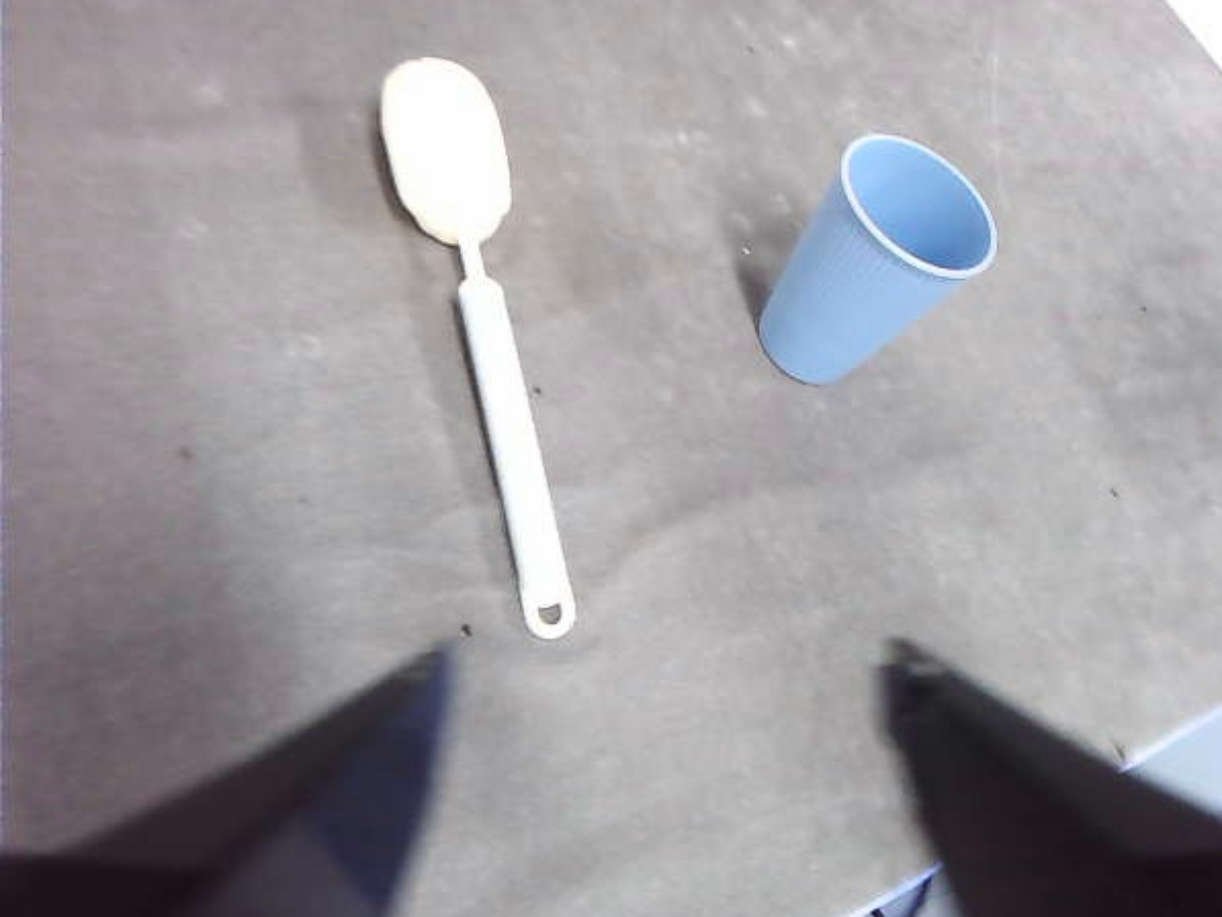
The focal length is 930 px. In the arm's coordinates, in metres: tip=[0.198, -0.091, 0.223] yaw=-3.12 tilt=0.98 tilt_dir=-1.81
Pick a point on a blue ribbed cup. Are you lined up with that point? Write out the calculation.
Blue ribbed cup: pixel (866, 289)
Going straight down, the gripper lands at: (433, 907)
Gap right in the image ≈ 0.145 m
Gap up in the image ≈ 0.250 m
Image right, in the arm's axes = (cos(yaw), sin(yaw)) = (cos(-3.12), sin(-3.12)) = (-1.000, -0.022)
Image up, in the arm's axes = (-sin(yaw), cos(yaw)) = (0.022, -1.000)
Move = gap right × image right + gap up × image up = 0.145 × (-1.000, -0.022) + 0.250 × (0.022, -1.000) = (-0.139, -0.253) m
New position = tip + move = (0.198, -0.091) + (-0.139, -0.253) = (0.059, -0.344) m
Length of the move = √((-0.139)² + (-0.253)²) = 0.289 m
Lined up (within 0.02 m)? 0.289 ≥ 0.02, so no
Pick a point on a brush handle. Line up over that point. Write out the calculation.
Brush handle: pixel (506, 412)
Going straight down, the gripper lands at: (433, 907)
Gap right in the image ≈ 0.001 m
Gap up in the image ≈ 0.186 m
Image right, in the arm's axes = (cos(yaw), sin(yaw)) = (cos(-3.12), sin(-3.12)) = (-1.000, -0.022)
Image up, in the arm's axes = (-sin(yaw), cos(yaw)) = (0.022, -1.000)
Move = gap right × image right + gap up × image up = 0.001 × (-1.000, -0.022) + 0.186 × (0.022, -1.000) = (0.003, -0.186) m
New position = tip + move = (0.198, -0.091) + (0.003, -0.186) = (0.201, -0.277) m
Length of the move = √(0.003² + (-0.186)²) = 0.186 m
Lined up already (within 0.02 m)? 0.186 ≥ 0.02, so no
